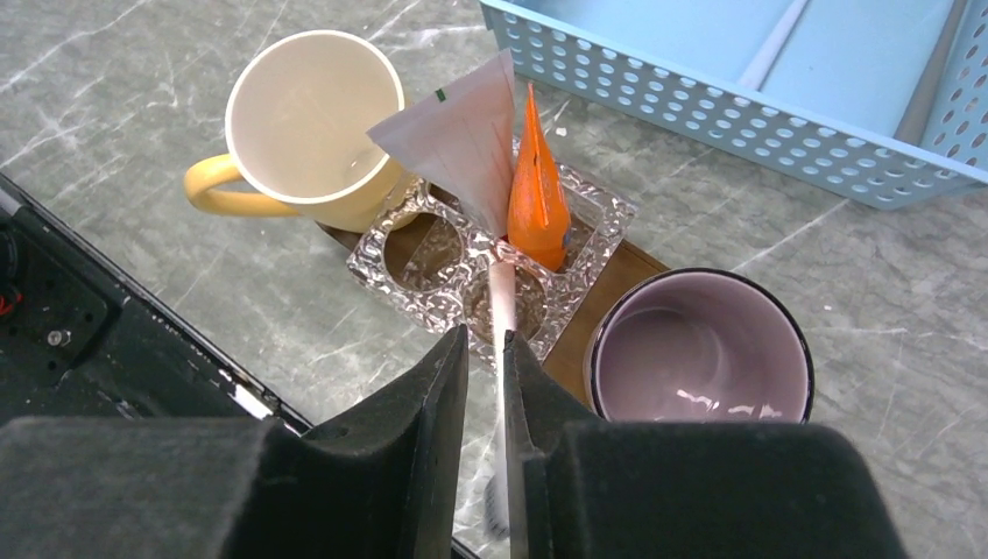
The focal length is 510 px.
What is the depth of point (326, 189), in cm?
28.7
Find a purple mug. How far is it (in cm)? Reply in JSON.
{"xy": [698, 352], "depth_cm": 27.9}
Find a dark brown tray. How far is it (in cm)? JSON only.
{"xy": [633, 267], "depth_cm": 29.8}
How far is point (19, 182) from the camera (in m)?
0.375
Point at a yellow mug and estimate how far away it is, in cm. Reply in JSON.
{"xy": [317, 90], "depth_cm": 25.3}
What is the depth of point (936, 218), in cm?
31.2
